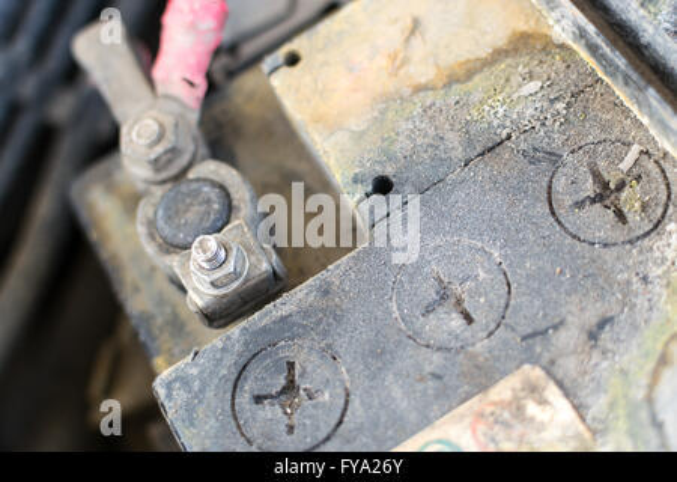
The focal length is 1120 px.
Do you know how wide the hex nut at (158, 146) is?
0.017 metres
